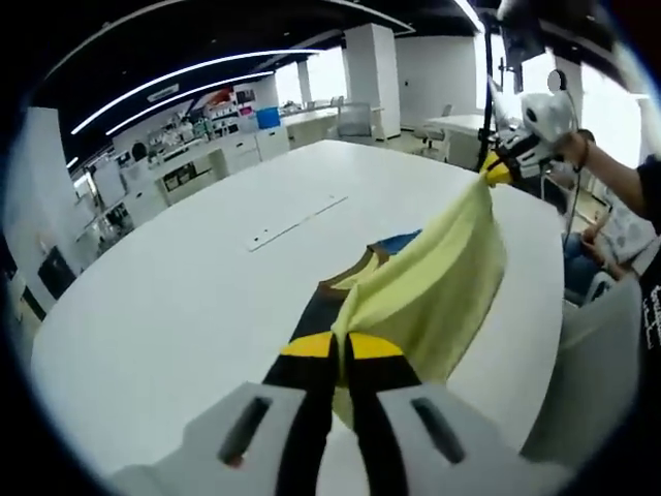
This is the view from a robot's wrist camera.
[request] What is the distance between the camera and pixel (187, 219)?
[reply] About 23.7 in.
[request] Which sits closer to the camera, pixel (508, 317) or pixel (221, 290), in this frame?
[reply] Pixel (508, 317).
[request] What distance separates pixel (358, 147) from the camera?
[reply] About 38.4 in.
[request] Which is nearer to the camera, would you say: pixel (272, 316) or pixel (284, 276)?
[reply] Pixel (272, 316).
